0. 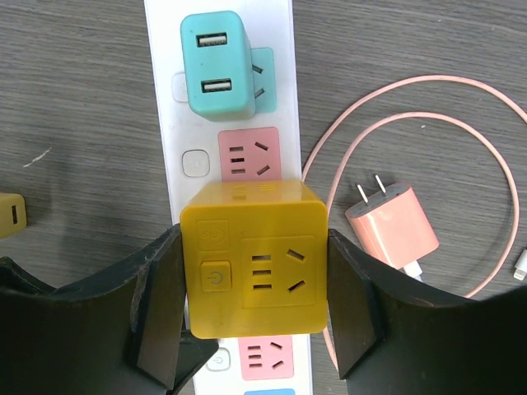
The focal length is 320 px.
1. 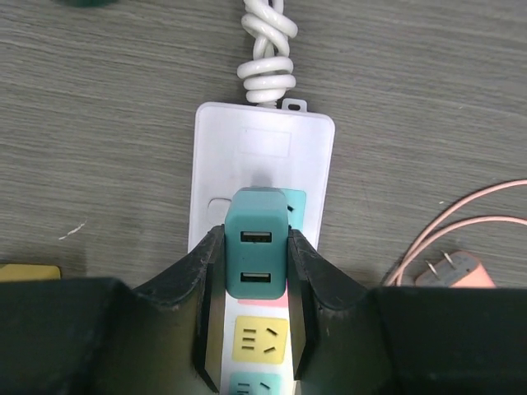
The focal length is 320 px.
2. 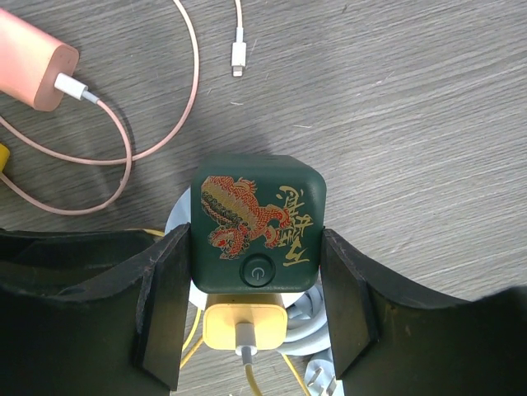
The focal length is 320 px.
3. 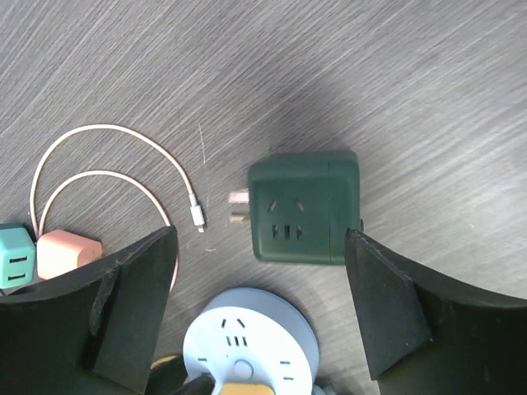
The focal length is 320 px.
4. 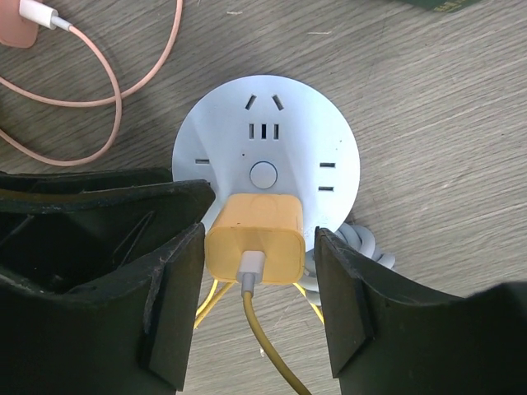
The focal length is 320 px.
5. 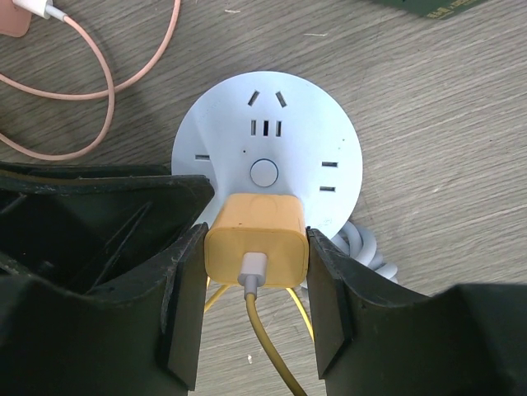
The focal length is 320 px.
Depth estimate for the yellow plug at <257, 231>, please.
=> 130 millimeters.
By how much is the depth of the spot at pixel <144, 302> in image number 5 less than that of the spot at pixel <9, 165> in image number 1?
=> 139 millimeters.
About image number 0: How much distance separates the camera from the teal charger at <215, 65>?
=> 134 millimeters.
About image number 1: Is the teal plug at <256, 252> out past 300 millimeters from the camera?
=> No.
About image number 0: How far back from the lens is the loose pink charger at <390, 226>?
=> 199 millimeters.
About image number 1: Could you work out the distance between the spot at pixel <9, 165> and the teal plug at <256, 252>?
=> 183 millimeters.
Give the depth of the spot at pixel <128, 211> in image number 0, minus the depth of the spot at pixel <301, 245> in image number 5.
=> 87 millimeters.
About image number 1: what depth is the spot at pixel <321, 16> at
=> 194 millimeters.
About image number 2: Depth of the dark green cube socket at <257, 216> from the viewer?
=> 131 millimeters.
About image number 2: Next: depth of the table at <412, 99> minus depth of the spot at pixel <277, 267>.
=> 86 millimeters.
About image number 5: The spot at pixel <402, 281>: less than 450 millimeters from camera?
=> Yes.
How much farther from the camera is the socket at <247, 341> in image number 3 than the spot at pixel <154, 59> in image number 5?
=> 47 millimeters.
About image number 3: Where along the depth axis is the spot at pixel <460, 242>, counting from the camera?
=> 200 millimeters.
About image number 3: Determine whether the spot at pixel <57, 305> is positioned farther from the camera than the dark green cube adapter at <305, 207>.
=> No.
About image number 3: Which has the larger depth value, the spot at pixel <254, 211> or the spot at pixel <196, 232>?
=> The spot at pixel <196, 232>.
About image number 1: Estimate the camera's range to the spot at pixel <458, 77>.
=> 205 millimeters.
